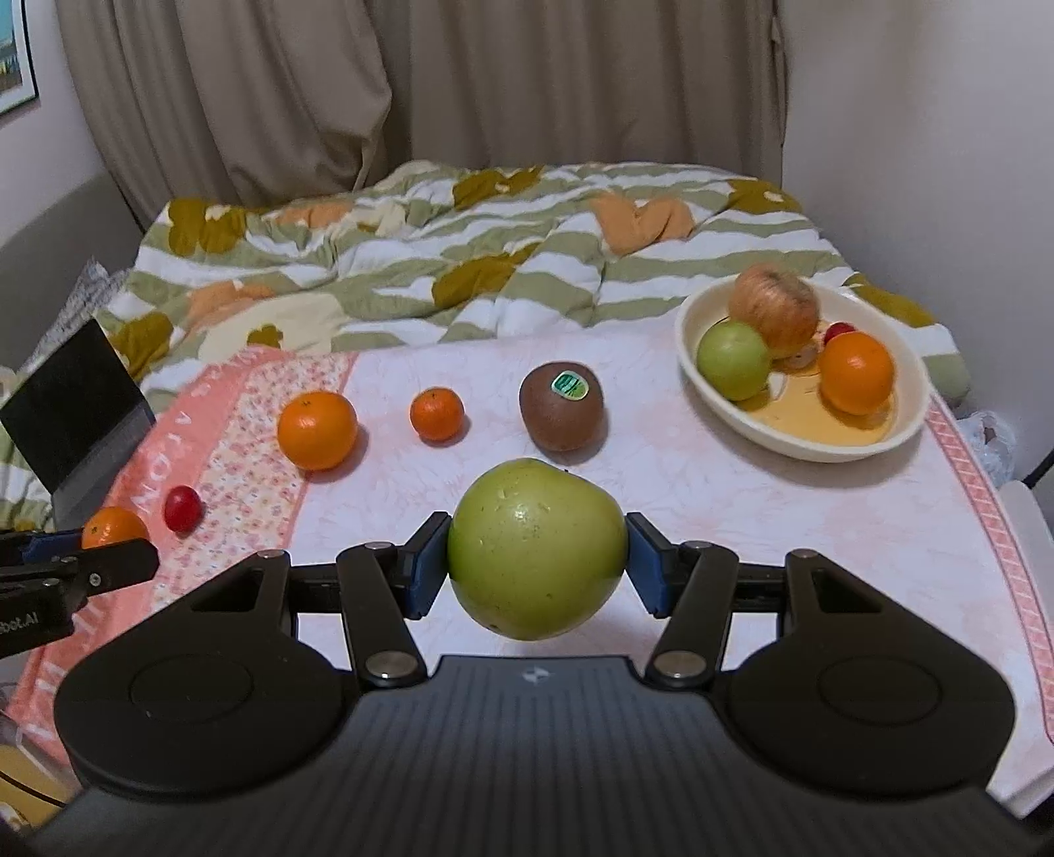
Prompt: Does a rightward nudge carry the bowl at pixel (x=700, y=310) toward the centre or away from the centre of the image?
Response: Away from the centre

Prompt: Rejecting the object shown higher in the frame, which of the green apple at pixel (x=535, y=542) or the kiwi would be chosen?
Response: The green apple

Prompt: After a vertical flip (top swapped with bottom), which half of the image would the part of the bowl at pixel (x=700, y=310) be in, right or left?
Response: Right

